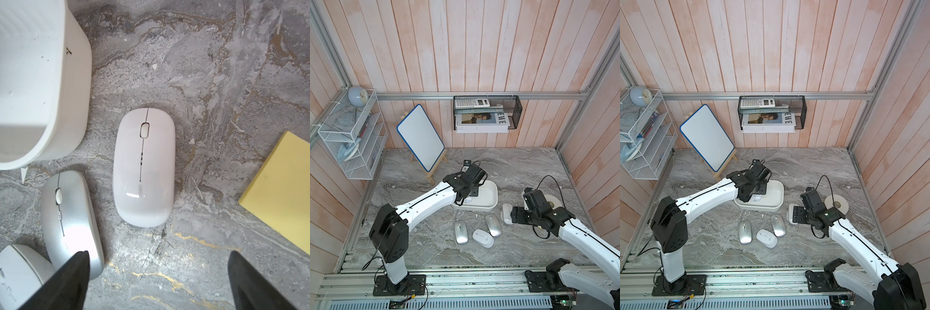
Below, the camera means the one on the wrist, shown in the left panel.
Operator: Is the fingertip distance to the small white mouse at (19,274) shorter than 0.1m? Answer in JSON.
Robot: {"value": false}
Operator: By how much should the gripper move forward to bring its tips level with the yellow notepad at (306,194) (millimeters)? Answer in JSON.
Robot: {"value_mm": 66}
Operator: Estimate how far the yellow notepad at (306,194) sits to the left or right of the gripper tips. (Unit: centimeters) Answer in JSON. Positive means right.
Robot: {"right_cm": 12.8}
